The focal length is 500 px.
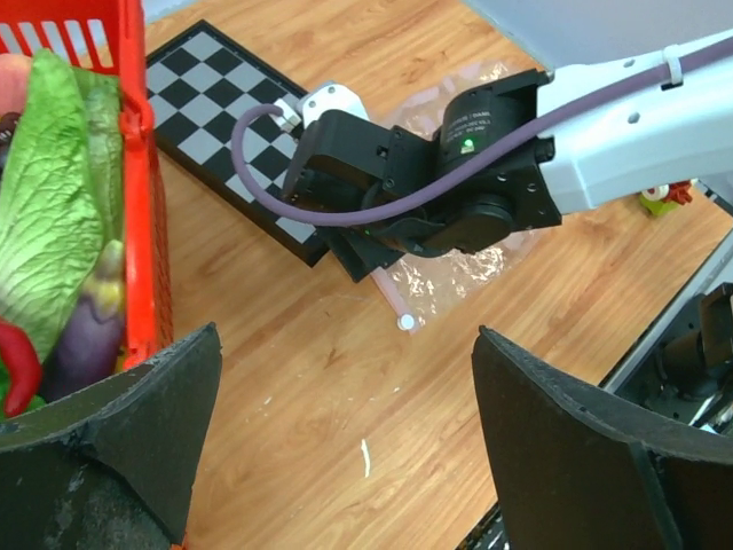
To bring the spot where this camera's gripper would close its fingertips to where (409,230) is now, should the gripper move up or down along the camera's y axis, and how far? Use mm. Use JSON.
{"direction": "up", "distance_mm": 46}

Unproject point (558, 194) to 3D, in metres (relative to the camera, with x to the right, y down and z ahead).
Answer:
(0.100, -0.042, 0.262)

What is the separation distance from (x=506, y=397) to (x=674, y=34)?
707mm

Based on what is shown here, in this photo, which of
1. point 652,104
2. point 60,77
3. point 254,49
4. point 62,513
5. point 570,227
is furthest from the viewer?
point 254,49

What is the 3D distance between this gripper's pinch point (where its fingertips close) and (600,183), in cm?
17.6

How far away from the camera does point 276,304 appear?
20.18 inches

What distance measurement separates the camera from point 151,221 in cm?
28.3

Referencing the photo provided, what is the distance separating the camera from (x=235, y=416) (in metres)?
0.46

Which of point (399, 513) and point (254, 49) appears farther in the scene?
point (254, 49)

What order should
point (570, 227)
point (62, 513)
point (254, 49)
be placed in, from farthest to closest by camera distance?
point (254, 49) → point (570, 227) → point (62, 513)

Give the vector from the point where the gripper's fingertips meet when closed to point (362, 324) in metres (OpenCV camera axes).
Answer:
(0.001, 0.033, 0.367)

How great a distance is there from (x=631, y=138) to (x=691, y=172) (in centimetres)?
3.8

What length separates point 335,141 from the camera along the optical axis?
286 mm

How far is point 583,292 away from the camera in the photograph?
56.7cm

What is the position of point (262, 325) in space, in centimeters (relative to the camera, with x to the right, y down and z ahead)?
(-10.6, 5.2, 50.1)

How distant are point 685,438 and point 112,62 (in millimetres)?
448

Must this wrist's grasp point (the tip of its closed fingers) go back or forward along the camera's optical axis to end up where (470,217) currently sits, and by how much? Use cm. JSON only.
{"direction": "forward", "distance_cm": 12.9}

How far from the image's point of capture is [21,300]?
0.949ft

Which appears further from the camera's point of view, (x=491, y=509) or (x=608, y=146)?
(x=491, y=509)

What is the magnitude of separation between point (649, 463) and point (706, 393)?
1.792 ft

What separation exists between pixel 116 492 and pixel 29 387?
0.677ft

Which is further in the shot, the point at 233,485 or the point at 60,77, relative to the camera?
the point at 233,485

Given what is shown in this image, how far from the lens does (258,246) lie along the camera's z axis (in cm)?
53.6

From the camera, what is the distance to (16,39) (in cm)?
36.1

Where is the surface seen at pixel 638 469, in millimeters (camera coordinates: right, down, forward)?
(36, 26, 66)

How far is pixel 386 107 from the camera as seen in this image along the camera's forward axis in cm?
64.2

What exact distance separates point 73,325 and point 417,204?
8.18 inches
